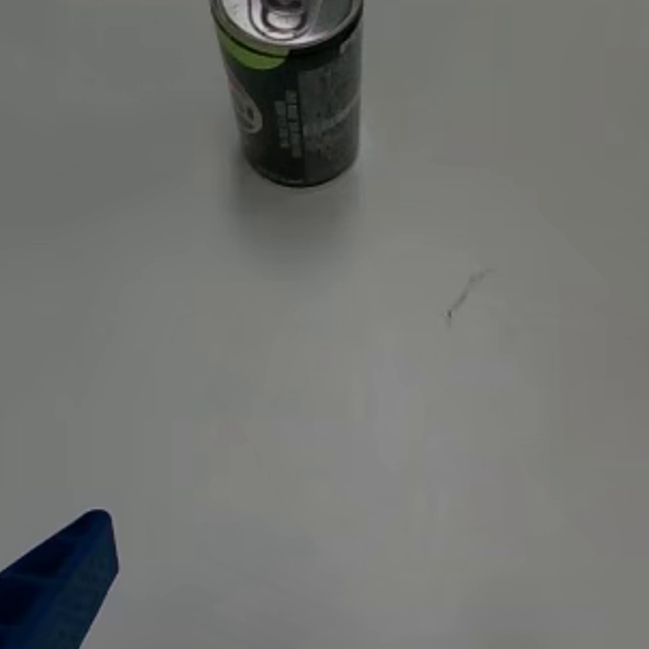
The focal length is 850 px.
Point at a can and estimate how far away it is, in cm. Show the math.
Pixel: (289, 20)
Opposite edges: (222, 54), (359, 54)
Apparent size = 359 - 222 = 137 px
Real size ≈ 4.6 cm
Distance = focal length × real size / apparent size = 850 × 4.6 / 137 = 28.5 cm
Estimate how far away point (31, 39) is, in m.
0.360
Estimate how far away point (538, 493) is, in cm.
32.3
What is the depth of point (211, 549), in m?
0.295
